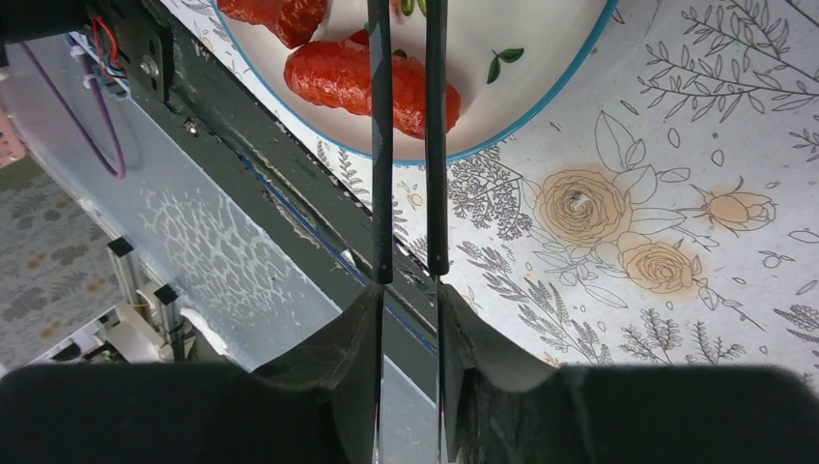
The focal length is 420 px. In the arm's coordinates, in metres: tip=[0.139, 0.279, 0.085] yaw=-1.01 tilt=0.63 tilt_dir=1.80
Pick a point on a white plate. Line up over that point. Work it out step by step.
White plate: pixel (550, 28)
Going straight down, the gripper lands at: (506, 187)
Error right in the image ≈ 0.011 m
Error up in the image ≈ 0.074 m
Image right, in the arm's axes = (cos(yaw), sin(yaw)) = (cos(-1.01), sin(-1.01)) = (0.532, -0.847)
Image up, in the arm's axes = (-sin(yaw), cos(yaw)) = (0.847, 0.532)
Move = error right * image right + error up * image up = 0.011 * (0.532, -0.847) + 0.074 * (0.847, 0.532) = (0.069, 0.030) m
Target = tip + move = (0.139, 0.279) + (0.069, 0.030) = (0.208, 0.309) m
Length of the move = sqrt(0.069^2 + 0.030^2) = 0.075 m
Lined up already (within 0.02 m)? 0.075 >= 0.02, so no
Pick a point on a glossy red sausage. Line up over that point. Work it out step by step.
Glossy red sausage: pixel (328, 65)
Going straight down, the gripper lands at: (506, 187)
Error right in the image ≈ -0.072 m
Error up in the image ≈ 0.055 m
Image right, in the arm's axes = (cos(yaw), sin(yaw)) = (cos(-1.01), sin(-1.01)) = (0.532, -0.847)
Image up, in the arm's axes = (-sin(yaw), cos(yaw)) = (0.847, 0.532)
Move = error right * image right + error up * image up = -0.072 * (0.532, -0.847) + 0.055 * (0.847, 0.532) = (0.008, 0.090) m
Target = tip + move = (0.139, 0.279) + (0.008, 0.090) = (0.147, 0.369) m
Length of the move = sqrt(0.008^2 + 0.090^2) = 0.090 m
Lined up already (within 0.02 m)? 0.090 >= 0.02, so no
